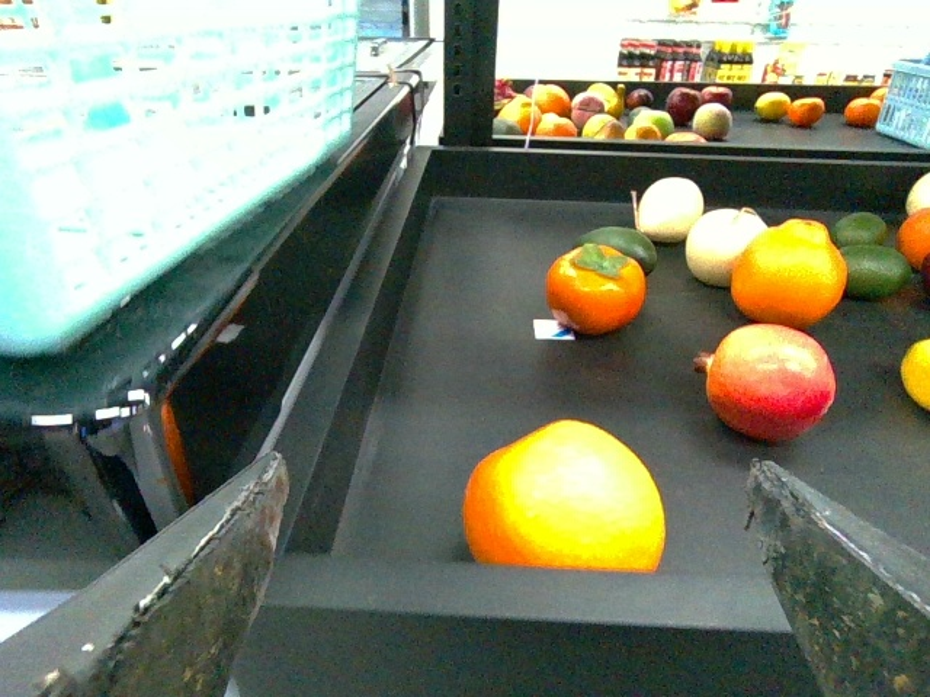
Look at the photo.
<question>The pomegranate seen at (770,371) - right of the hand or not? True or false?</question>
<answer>true</answer>
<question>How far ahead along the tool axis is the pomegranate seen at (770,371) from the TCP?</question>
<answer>about 24.2 centimetres</answer>
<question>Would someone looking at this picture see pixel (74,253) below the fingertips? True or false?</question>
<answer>false</answer>
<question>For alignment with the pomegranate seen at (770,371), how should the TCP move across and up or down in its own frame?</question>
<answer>right: 19.2 centimetres, then down: 12.8 centimetres</answer>
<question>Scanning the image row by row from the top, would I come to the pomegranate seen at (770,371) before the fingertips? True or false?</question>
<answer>true</answer>
